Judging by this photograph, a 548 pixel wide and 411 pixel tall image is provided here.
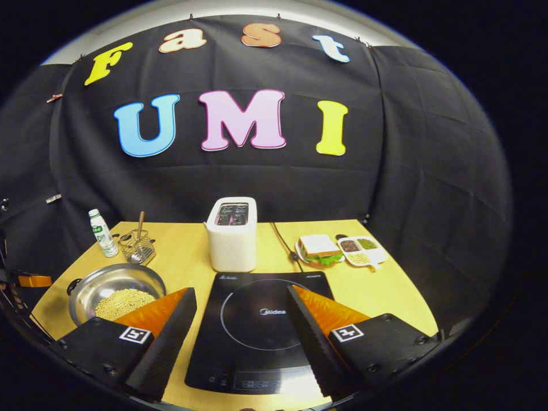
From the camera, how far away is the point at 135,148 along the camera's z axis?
626 millimetres

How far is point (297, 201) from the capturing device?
923 mm

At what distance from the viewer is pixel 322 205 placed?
96.6 centimetres

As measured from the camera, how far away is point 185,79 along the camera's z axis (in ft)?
1.855

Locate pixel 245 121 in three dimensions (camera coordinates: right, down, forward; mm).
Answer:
(-107, -415, 715)

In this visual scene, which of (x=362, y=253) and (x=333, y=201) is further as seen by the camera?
(x=333, y=201)

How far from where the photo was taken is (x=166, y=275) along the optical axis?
1.421 ft

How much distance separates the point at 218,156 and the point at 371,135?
32.95 inches

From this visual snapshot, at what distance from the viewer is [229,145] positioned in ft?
2.453

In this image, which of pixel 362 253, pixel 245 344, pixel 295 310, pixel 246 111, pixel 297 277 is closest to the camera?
pixel 295 310

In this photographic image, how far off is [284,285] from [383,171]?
0.940 m

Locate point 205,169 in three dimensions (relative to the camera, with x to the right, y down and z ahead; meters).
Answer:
(-0.299, -0.184, 0.768)

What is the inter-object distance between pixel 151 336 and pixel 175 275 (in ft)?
1.545

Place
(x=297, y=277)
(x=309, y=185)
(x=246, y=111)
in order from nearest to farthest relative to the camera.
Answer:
(x=297, y=277), (x=246, y=111), (x=309, y=185)

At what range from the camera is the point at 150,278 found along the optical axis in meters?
0.344

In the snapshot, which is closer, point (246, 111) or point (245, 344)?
point (245, 344)

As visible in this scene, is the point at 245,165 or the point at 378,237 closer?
the point at 245,165

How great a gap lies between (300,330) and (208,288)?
400mm

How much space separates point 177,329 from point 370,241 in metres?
0.697

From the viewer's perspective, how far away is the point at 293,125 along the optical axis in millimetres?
765

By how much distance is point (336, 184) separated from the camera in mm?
932

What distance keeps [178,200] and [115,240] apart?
1.249 feet

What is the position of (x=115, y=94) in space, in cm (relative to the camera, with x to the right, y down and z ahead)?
(-72.1, -64.2, 46.2)
